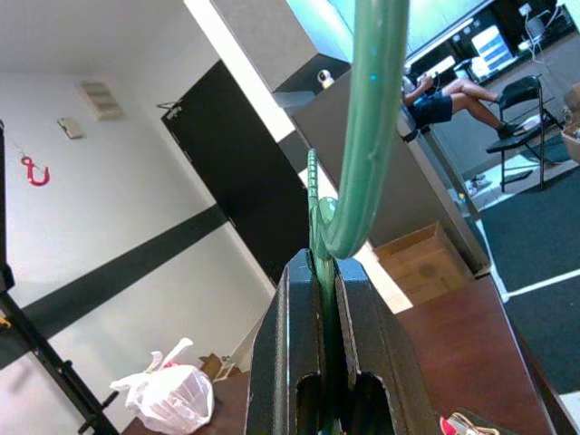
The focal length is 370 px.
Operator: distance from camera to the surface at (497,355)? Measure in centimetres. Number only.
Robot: 48.0
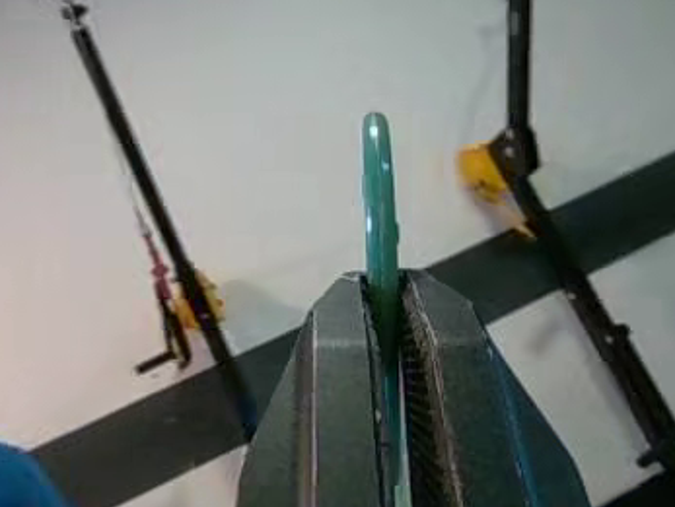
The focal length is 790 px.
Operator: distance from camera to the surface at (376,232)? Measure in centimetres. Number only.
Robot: 10.9
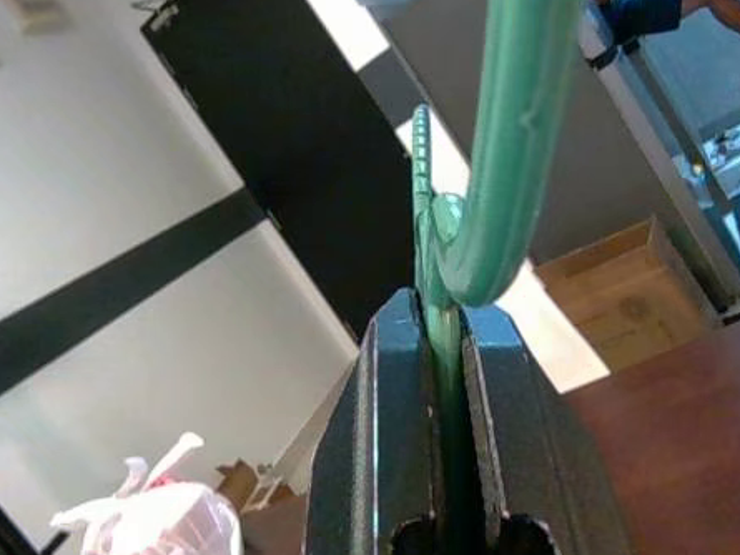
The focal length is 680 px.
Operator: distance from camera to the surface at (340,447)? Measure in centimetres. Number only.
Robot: 7.6
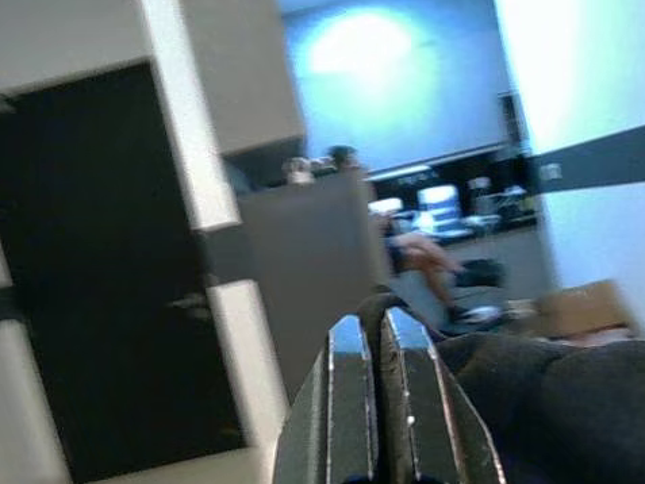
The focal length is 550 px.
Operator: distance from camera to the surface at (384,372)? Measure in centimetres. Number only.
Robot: 8.4
